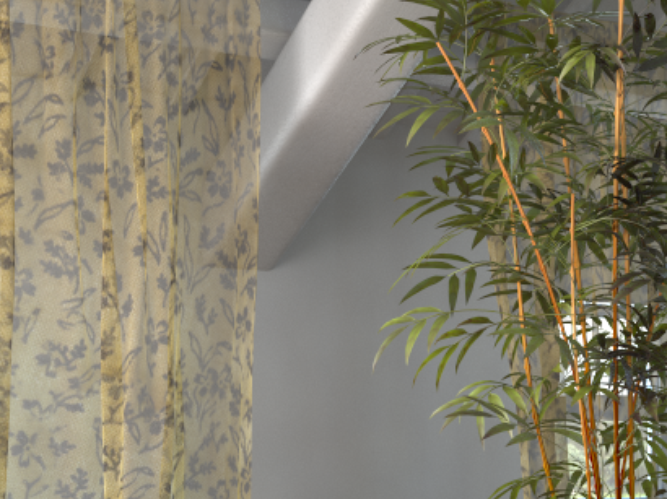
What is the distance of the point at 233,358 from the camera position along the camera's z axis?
981 centimetres

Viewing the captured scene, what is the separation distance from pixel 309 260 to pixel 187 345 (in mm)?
4511

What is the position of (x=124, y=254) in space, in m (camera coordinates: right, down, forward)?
(-1.52, 0.04, 10.75)

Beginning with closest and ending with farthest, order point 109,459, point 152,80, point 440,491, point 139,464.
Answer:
point 440,491 < point 139,464 < point 152,80 < point 109,459

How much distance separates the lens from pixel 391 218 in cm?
590

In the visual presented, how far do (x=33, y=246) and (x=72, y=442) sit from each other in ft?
4.93

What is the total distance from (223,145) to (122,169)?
2.51 ft

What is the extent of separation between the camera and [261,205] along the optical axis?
5233 millimetres

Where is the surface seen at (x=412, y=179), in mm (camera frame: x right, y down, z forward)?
(328, -288, 5968)

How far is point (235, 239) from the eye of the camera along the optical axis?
10.6 meters

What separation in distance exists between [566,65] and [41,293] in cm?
781

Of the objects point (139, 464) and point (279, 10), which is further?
point (139, 464)

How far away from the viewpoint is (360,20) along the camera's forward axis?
448cm

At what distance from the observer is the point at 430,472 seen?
19.2ft

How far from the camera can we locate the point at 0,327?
56.5 feet

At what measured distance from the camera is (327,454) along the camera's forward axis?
18.6 ft

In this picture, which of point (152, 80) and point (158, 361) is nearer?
point (158, 361)

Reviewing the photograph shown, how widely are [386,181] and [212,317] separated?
16.3 ft

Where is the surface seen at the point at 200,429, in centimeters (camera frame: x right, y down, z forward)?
(-94, 130, 1041)

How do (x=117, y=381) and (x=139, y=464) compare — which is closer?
(x=139, y=464)

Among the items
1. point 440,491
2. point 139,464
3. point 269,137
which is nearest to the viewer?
point 269,137

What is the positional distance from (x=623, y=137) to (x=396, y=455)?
7.63 feet

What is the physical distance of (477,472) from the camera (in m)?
5.95
